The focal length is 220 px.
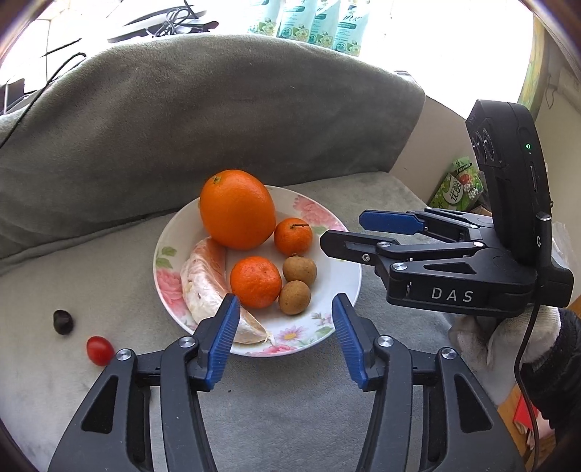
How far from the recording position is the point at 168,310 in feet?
0.438

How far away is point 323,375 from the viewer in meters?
0.149

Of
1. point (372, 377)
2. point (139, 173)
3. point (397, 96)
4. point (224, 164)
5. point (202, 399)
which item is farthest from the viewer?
point (397, 96)

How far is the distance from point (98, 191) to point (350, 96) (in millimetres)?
308

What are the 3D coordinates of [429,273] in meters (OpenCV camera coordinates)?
(0.063, 0.015, 0.084)

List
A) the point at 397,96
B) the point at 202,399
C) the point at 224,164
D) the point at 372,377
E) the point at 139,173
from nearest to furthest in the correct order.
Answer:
1. the point at 372,377
2. the point at 202,399
3. the point at 139,173
4. the point at 224,164
5. the point at 397,96

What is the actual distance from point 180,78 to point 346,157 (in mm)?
260

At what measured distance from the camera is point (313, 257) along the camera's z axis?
21.3cm

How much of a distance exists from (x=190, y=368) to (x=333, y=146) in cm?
30.5

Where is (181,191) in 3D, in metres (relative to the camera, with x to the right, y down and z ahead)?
(-0.117, -0.055, 0.225)

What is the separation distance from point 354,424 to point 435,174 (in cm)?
66.8

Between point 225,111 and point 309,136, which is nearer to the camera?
point 225,111

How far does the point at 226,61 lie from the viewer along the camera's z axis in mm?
144

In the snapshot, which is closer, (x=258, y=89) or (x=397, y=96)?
(x=258, y=89)

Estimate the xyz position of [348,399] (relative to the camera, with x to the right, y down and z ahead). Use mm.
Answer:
(48, 122, 135)

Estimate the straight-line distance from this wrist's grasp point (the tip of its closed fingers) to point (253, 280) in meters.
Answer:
0.037

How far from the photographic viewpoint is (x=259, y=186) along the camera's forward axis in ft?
0.592

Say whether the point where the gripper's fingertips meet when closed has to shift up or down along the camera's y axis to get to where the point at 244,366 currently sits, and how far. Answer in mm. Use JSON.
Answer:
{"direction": "down", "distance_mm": 59}

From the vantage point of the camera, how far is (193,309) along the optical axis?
135 mm

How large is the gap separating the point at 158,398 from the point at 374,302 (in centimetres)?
20.8

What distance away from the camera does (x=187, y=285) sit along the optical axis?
14.2 centimetres

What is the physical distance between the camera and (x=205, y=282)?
0.138 m

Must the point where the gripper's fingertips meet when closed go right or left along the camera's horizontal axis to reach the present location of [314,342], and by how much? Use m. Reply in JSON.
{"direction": "right", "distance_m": 0.019}

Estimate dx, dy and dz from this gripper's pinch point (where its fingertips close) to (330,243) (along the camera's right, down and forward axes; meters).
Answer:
(0.030, -0.033, 0.018)

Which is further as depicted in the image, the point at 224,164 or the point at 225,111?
the point at 224,164

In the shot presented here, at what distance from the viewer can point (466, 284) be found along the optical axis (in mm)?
72

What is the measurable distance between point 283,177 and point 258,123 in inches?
3.70
